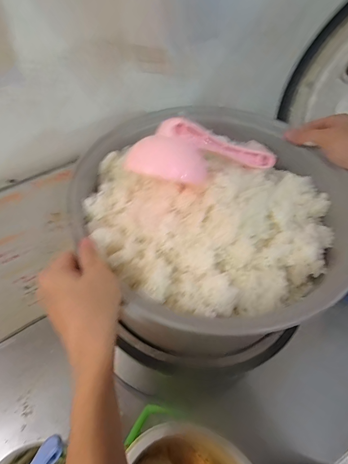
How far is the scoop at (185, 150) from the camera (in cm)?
34.6
